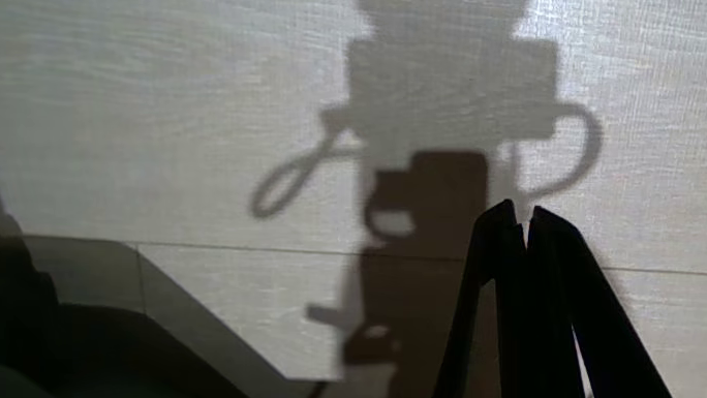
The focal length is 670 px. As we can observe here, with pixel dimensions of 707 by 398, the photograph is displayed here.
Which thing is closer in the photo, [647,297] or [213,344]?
[647,297]

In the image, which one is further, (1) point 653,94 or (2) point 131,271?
(2) point 131,271

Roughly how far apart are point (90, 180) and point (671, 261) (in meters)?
0.394

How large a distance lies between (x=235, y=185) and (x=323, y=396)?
17.1cm

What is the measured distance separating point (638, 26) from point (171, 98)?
29.4 centimetres

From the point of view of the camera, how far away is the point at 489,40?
0.405 meters

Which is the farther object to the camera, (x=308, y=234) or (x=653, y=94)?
(x=308, y=234)

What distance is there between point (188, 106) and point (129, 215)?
0.089m

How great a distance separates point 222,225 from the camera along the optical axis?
1.549 feet

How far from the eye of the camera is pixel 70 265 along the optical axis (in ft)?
1.641

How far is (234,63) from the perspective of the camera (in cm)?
43.7

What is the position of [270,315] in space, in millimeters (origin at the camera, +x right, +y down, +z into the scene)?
(-57, 84, 488)

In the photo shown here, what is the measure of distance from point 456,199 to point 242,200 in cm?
14.3

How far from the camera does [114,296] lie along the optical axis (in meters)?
0.503

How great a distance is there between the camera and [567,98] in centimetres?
40.6

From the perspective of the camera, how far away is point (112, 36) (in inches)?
17.51

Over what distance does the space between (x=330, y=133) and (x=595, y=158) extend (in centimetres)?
17.2

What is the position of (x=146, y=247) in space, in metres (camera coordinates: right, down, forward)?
(-0.139, 0.034, 0.487)

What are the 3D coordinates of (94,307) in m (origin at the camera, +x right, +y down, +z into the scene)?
(-0.182, 0.079, 0.509)

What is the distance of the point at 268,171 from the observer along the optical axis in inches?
17.90

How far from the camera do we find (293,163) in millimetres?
450
